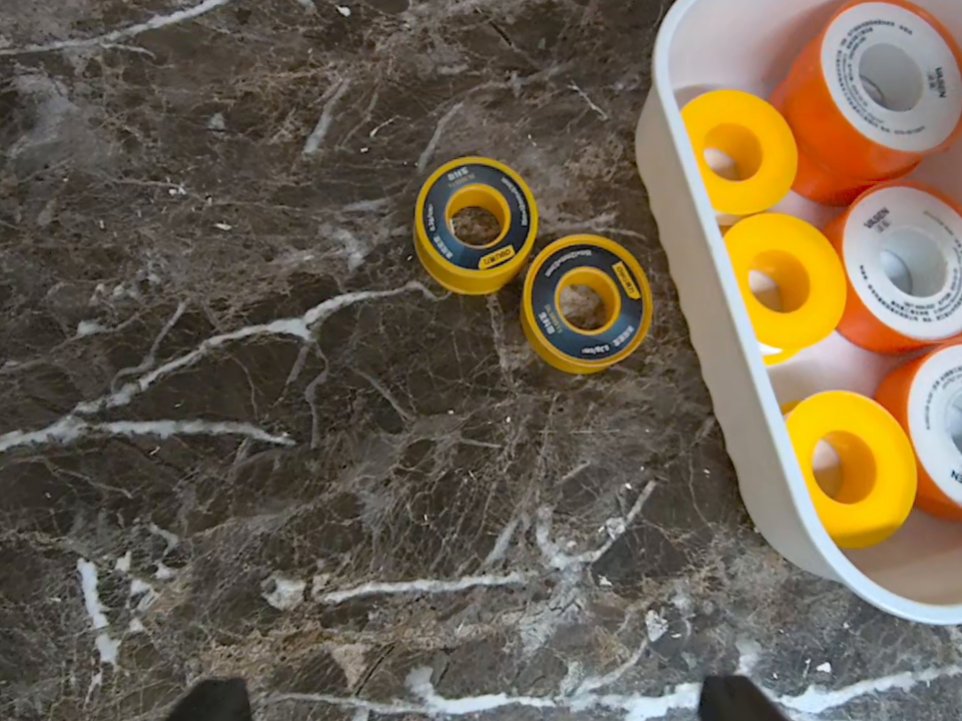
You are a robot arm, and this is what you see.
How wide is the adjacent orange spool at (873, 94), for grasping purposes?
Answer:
I'd estimate 0.078 m.
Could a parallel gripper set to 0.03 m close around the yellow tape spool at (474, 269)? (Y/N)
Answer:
N
